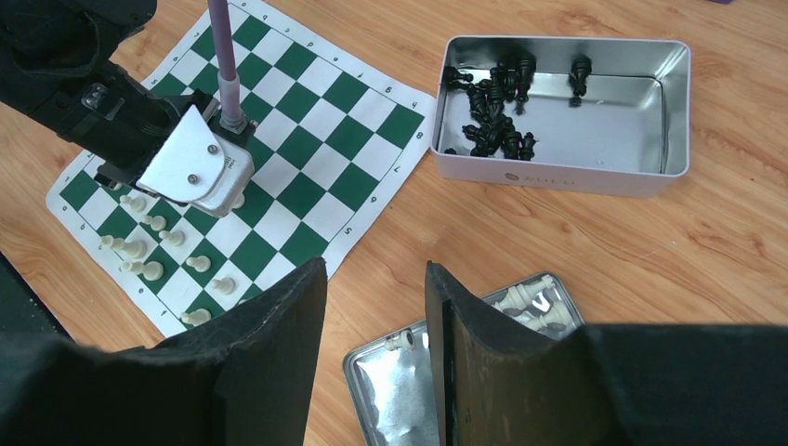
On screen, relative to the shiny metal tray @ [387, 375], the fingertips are higher.
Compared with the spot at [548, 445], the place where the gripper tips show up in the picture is higher.
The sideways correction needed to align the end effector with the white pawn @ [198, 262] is 7.0 in to the left.
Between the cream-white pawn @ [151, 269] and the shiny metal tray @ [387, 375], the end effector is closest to the shiny metal tray.
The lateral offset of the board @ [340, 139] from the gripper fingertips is 1.7 in to the left.
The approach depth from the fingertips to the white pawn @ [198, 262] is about 5.1 in.
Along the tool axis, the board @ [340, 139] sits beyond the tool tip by 9.2 in.
